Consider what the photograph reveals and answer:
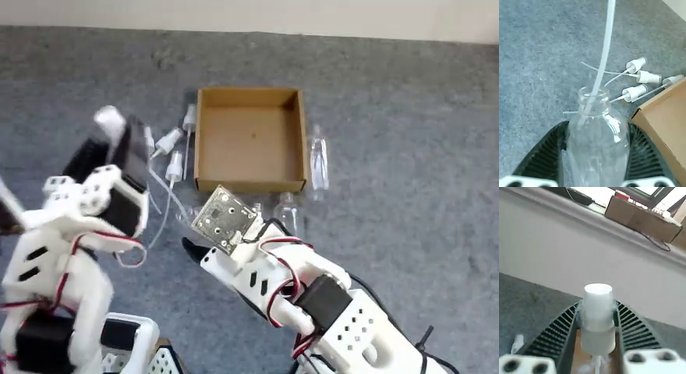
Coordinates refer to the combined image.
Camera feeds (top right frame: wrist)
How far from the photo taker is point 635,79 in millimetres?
325

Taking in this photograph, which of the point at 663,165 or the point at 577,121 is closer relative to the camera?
the point at 663,165

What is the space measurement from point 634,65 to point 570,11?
204 millimetres

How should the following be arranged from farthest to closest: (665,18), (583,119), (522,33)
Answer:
(665,18) → (522,33) → (583,119)

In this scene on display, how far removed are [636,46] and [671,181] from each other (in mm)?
333

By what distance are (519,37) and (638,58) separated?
9.02 inches

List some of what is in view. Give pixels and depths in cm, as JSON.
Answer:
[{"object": "bottle", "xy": [597, 152], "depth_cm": 11.8}]

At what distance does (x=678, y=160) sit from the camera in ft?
0.713

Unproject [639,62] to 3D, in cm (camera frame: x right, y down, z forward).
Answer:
(8.7, -5.8, 32.2)

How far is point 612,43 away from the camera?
0.367m

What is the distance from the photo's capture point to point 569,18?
0.389 meters

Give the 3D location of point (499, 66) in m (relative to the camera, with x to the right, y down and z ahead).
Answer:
(-0.154, -0.045, 0.303)

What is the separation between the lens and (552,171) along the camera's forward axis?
8.6cm

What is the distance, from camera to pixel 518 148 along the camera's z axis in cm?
24.1

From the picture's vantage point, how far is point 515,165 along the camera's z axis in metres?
0.230

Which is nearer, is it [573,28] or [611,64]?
[611,64]

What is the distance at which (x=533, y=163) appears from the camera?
3.38 inches
